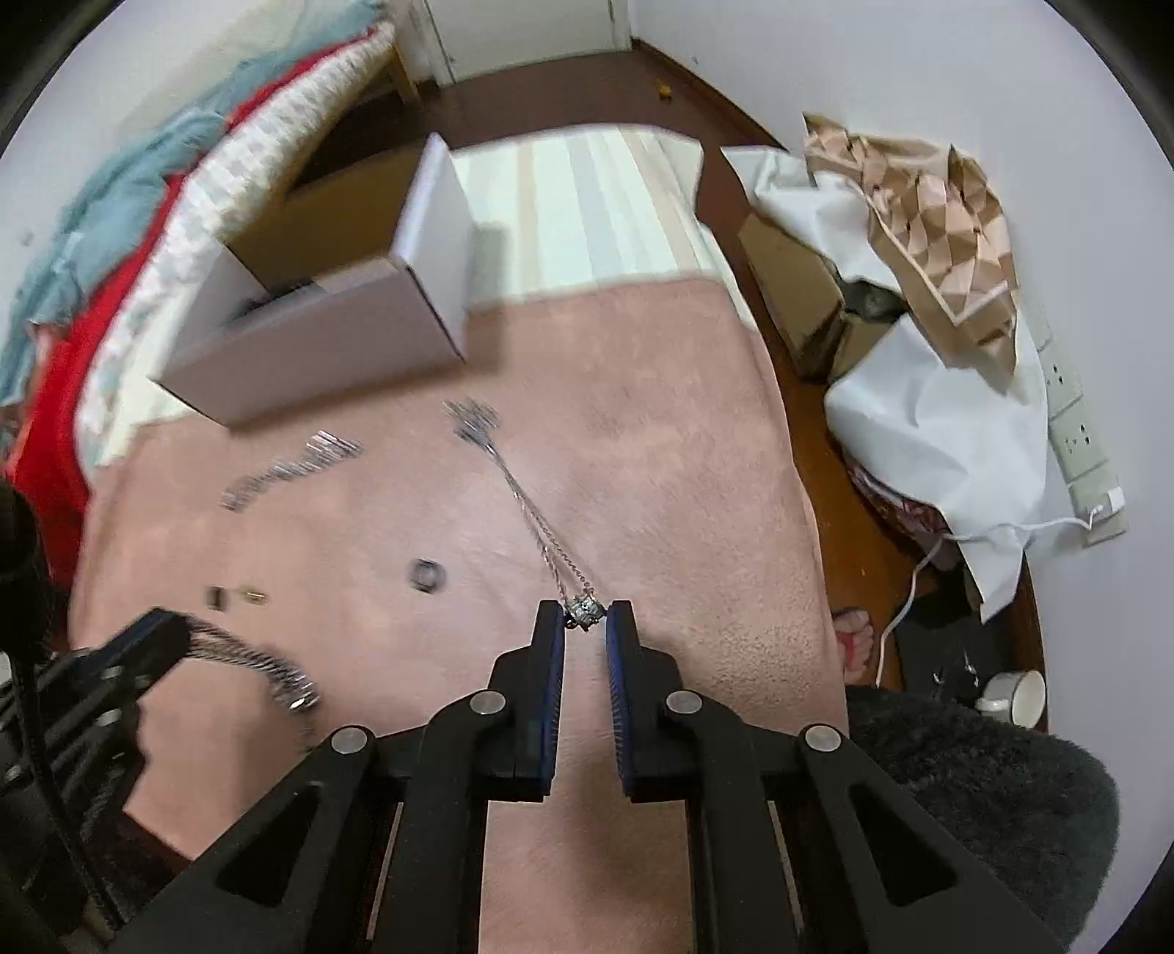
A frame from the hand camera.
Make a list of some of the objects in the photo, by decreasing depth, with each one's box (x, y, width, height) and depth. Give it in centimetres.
brown cardboard box: [740, 214, 103, 166], 55.7 cm
brown cardboard box: [829, 312, 63, 70], 50.0 cm
silver chain bracelet: [222, 431, 140, 81], 21.0 cm
small black object: [409, 559, 38, 35], 18.1 cm
brown cardboard box: [158, 134, 316, 292], 15.0 cm

